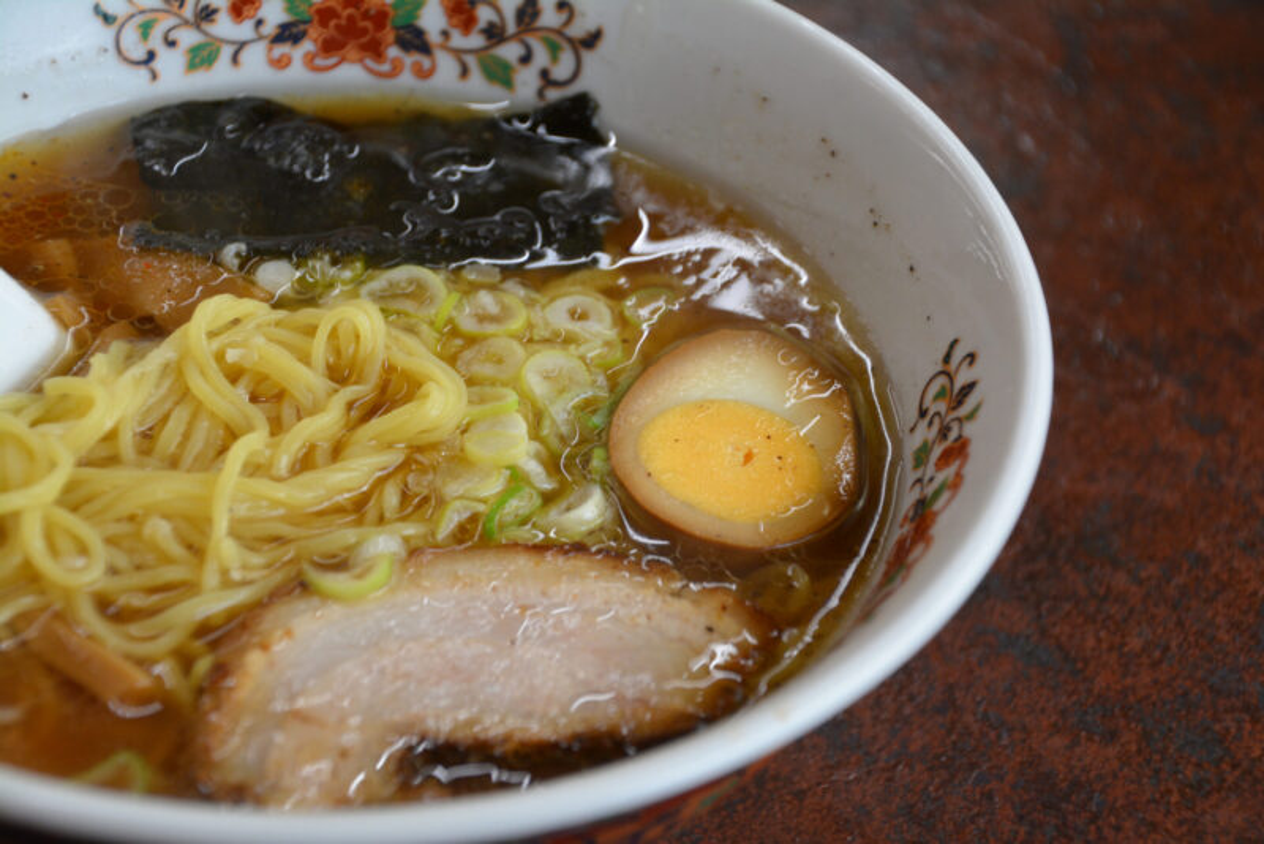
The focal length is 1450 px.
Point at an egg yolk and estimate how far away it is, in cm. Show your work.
Location: (730, 460)
Opposite edges: (637, 438), (822, 481)
Size in pixels = sqrt((822 - 637)^2 + (481 - 438)^2) = 190 px
Real size ≈ 3.5 cm
Depth = focal length * real size / size in pixels = 1450 * 3.5 / 190 = 26.7 cm
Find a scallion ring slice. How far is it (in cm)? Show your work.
Location: (351, 579)
Opposite edges: (308, 585), (394, 572)
Size in pixels = sqrt((394 - 308)^2 + (585 - 572)^2) = 87 px
Real size ≈ 1.5 cm
Depth = focal length * real size / size in pixels = 1450 * 1.5 / 87 = 25.0 cm
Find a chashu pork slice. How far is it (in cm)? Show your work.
Location: (468, 670)
Opposite edges: (203, 718), (762, 618)
Size in pixels = sqrt((762 - 203)^2 + (718 - 618)^2) = 568 px
Real size ≈ 9.4 cm
Depth = focal length * real size / size in pixels = 1450 * 9.4 / 568 = 24.0 cm
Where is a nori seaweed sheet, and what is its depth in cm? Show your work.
Location: (378, 184)
Opposite edges: (141, 174), (610, 188)
Size in pixels = sqrt((610 - 141)^2 + (188 - 174)^2) = 469 px
Real size ≈ 10.4 cm
Depth = focal length * real size / size in pixels = 1450 * 10.4 / 469 = 32.2 cm
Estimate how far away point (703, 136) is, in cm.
32.3
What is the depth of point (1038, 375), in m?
0.23
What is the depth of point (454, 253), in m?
0.31
